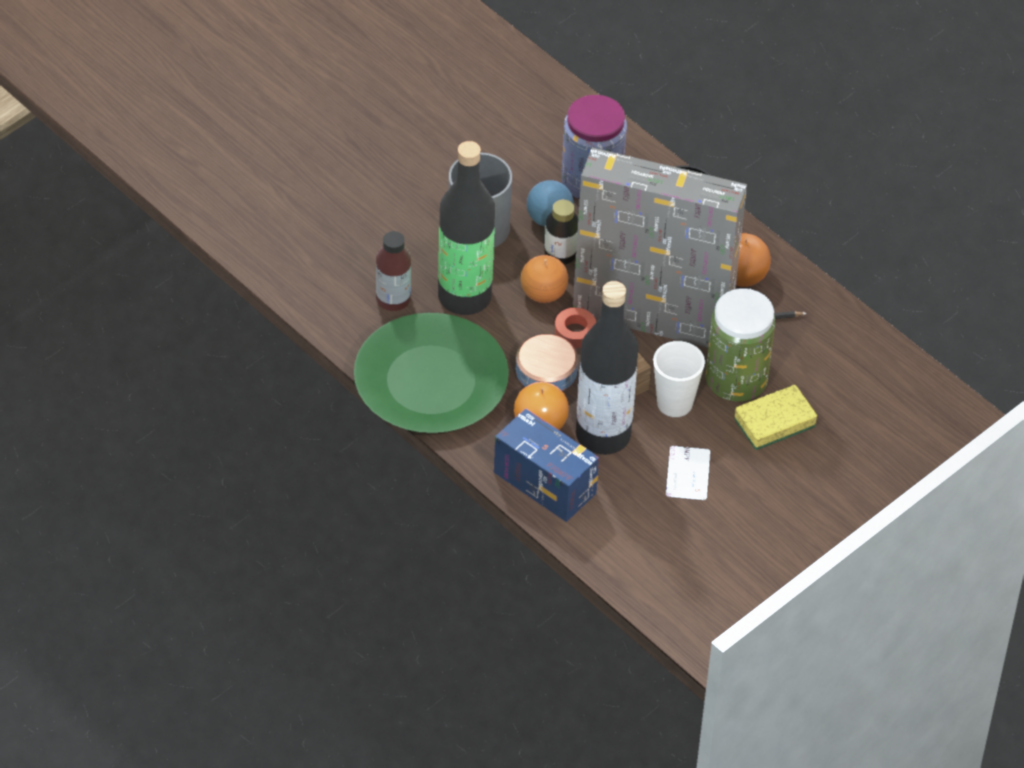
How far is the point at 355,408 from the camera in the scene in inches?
248.45

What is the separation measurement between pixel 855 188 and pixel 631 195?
5.157 feet

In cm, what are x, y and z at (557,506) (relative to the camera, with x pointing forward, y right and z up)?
(512.6, 6.1, -16.4)

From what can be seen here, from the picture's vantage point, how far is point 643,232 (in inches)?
204.41

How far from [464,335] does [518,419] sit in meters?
0.224

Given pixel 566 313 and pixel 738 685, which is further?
pixel 566 313

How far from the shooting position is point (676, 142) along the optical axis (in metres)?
6.707

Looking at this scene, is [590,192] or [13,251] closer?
[590,192]

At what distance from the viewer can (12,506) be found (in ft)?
20.220

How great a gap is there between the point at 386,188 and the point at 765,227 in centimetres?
54.7

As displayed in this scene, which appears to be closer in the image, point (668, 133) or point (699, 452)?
point (699, 452)

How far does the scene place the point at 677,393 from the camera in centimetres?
520.6

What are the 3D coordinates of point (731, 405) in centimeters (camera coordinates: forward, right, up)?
(527.2, 30.2, -3.0)

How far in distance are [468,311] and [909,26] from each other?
1.814m

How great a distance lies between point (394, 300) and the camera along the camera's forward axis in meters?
5.344

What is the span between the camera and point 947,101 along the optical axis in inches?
267.23

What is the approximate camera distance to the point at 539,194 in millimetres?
5425
